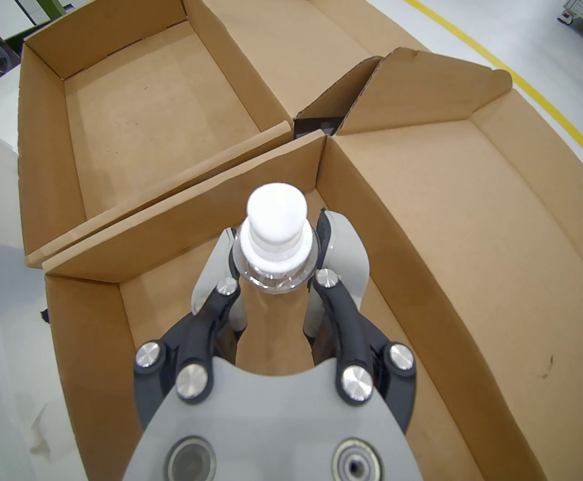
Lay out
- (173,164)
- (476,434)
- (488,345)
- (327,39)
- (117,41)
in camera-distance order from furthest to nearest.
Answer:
(117,41) > (327,39) > (173,164) > (476,434) > (488,345)

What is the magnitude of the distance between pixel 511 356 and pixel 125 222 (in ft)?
0.801

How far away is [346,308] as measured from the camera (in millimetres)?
77

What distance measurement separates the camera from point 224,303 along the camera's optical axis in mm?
82

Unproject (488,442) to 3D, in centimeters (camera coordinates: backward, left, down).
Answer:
(-11.8, -13.3, 13.6)

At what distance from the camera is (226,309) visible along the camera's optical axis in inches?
3.18

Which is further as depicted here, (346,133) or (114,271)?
(114,271)

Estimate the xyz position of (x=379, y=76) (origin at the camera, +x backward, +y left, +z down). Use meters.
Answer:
(-0.127, -0.058, -0.094)

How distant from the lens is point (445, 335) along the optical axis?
0.124m

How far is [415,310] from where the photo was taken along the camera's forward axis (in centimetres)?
14.3

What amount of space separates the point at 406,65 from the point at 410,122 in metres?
0.056

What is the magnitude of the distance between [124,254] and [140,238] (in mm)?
22

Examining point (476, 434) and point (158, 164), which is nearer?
point (476, 434)

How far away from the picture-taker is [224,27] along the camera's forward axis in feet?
0.626

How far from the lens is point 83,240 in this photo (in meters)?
0.144

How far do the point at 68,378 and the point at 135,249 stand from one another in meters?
0.087

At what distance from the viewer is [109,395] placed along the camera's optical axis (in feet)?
0.444

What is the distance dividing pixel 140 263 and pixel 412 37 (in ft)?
1.408

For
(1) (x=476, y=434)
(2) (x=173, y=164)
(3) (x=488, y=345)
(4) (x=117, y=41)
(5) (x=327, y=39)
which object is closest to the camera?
(3) (x=488, y=345)

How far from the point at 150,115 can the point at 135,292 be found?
0.202 meters

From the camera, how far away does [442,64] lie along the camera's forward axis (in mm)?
144

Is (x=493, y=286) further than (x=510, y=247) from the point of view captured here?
No

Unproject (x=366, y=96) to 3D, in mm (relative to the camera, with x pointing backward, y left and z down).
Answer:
(-133, -52, -85)
